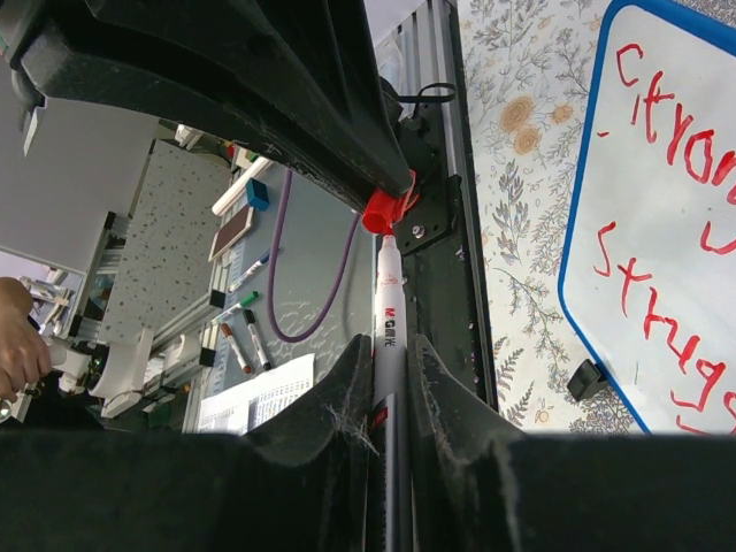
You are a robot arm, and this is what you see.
**Question:** Where along the depth axis is pixel [75, 223], counting from the camera?
a) 110.4 cm
b) 217.9 cm
c) 155.1 cm
d) 78.6 cm
**Answer:** b)

**Question:** What is the direct line distance between pixel [41, 30] and pixel [75, 223]?
a) 1045.6 cm
b) 388.0 cm
c) 637.0 cm
d) 236.4 cm
**Answer:** d)

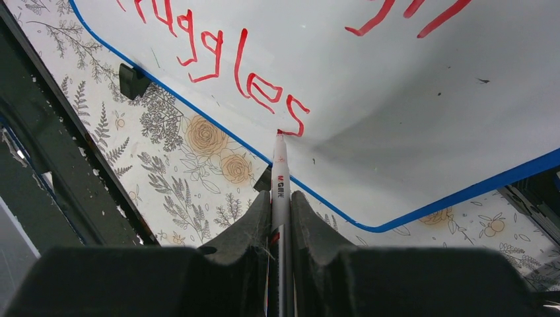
**Question:** Where along the depth axis is pixel [375, 145], counting from the camera?
a) 8.8 cm
b) 5.2 cm
c) 3.1 cm
d) 14.8 cm
**Answer:** d)

**Question:** What is the direct line distance between pixel [286, 264] and pixel [299, 225]? Measure in cm.
**Answer:** 2.2 cm

